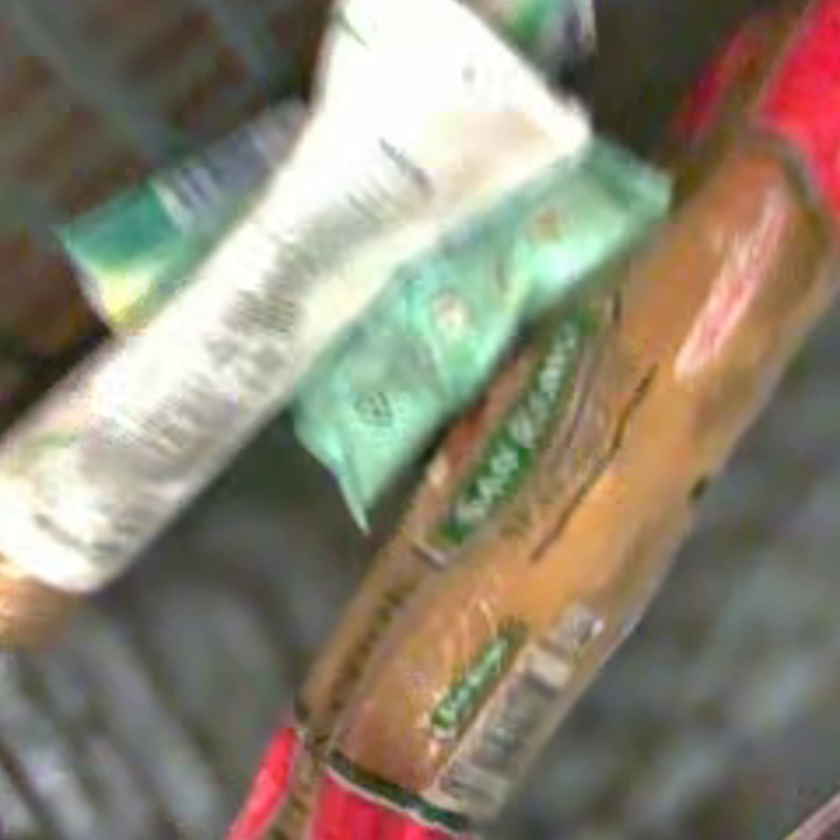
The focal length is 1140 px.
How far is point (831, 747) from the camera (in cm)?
29.6
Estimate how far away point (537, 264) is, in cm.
30.4
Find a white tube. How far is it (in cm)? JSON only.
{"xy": [442, 120], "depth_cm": 27.5}
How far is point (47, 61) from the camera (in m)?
0.25
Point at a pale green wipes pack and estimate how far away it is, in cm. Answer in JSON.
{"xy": [400, 376], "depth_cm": 31.8}
